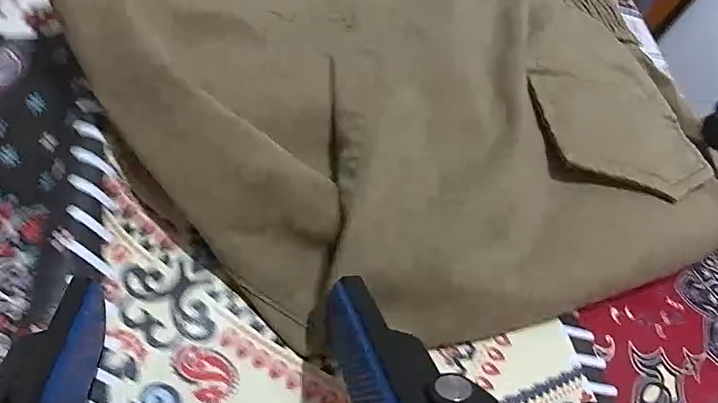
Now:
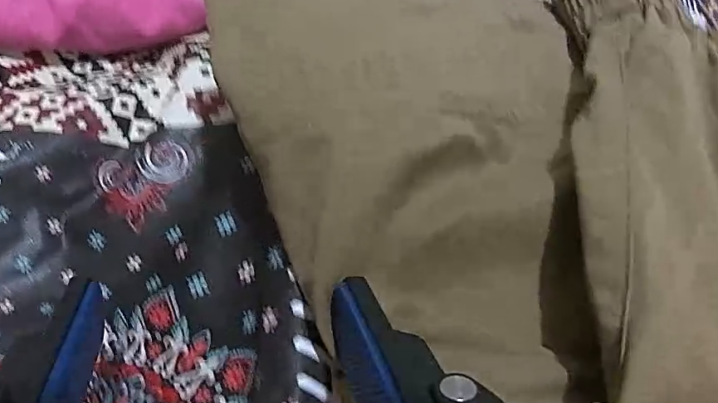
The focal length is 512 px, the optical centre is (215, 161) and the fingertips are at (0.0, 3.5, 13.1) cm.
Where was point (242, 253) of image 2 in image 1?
[46, 126]
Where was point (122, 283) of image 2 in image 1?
out of view
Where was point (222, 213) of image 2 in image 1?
[32, 93]
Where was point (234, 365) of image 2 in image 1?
[32, 221]
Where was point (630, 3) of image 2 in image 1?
out of view
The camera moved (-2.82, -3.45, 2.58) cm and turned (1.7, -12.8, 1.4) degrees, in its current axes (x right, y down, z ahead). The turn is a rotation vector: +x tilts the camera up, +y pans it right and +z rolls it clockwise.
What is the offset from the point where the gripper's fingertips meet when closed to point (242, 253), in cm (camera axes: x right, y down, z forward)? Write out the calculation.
Same point in image 1: (46, 126)
Lens distortion: small
Corrected for the turn = (46, 126) rotated by (-1.7, 12.8, -1.4) degrees = (166, 145)
Shift in y = 145 - 253 = -108 px
Pixels from centre = 145 - 161 = -16 px
Depth = (focal length * move down - pixels from centre * move ahead) / shift = (512 * (-3.45) - (-16) * 2.58) / (-108) = (-1766.4 - (-41.28)) / (-108) = -1725.12 / (-108) = 16.0 cm
Right of the camera = (x - centre x) * depth / focal length = (242 - 215) * 16.0 / 512 = 0.8 cm
Down from the camera = (y - centre y) * depth / focal length = (253 - 161) * 16.0 / 512 = 2.9 cm
From the fingertips = (right, down, depth) - fingertips = (0.8, 2.9, 16.0) - (0.0, 3.5, 13.1) = (0.8, -0.6, 2.9) cm
Between the fingers? no
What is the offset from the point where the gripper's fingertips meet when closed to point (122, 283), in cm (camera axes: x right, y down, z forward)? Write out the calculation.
Same point in image 1: out of view, so can't triangulate
Depth ≈ 18.4 cm
Right of the camera = (x - centre x) * depth / focal length = (122 - 215) * 18.4 / 512 = -3.3 cm
Down from the camera = (y - centre y) * depth / focal length = (283 - 161) * 18.4 / 512 = 4.4 cm
From the fingertips = (right, down, depth) - fingertips = (-3.3, 4.4, 18.4) - (0.0, 3.5, 13.1) = (-3.3, 0.9, 5.3) cm
Between the fingers? no
